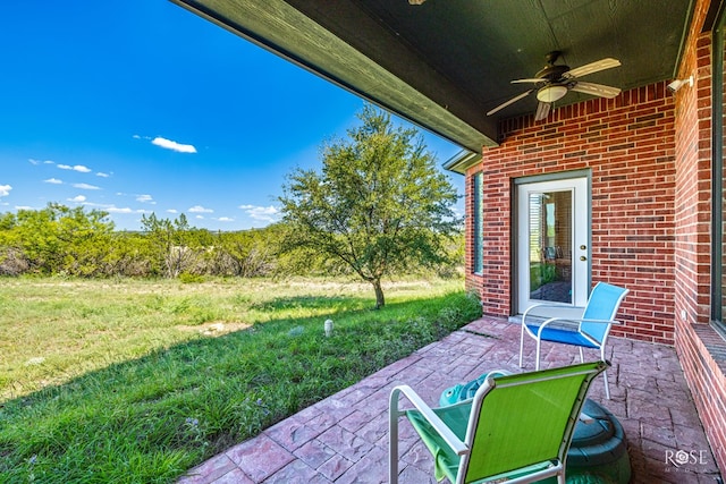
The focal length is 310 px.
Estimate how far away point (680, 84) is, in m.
2.729
